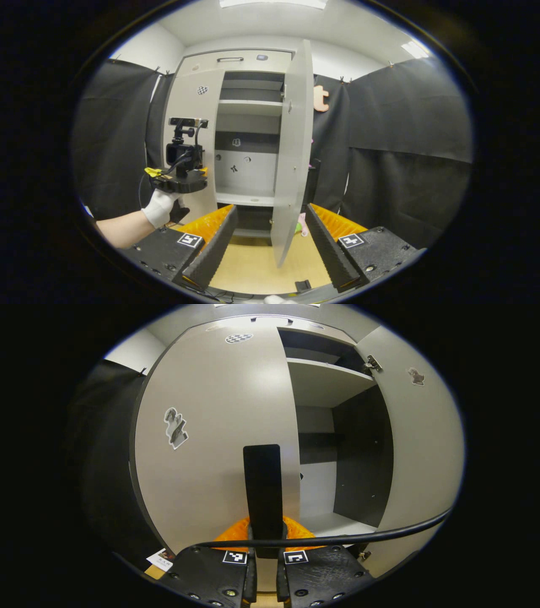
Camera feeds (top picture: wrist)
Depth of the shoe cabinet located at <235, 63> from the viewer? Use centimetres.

43.6

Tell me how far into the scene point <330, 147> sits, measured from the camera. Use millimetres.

1131

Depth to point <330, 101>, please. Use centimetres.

108.0

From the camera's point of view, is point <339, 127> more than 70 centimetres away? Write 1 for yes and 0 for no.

1

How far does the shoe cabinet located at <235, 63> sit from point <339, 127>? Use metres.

1.046

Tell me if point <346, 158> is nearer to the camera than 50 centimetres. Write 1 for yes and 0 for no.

0

